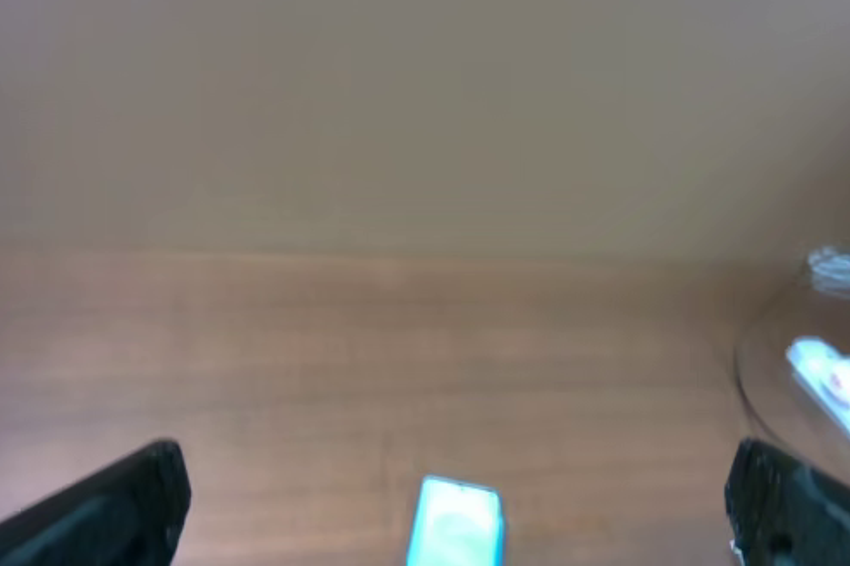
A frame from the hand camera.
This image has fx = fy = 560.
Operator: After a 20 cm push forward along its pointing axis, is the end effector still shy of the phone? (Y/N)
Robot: Y.
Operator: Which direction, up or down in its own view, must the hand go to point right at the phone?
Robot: Down.
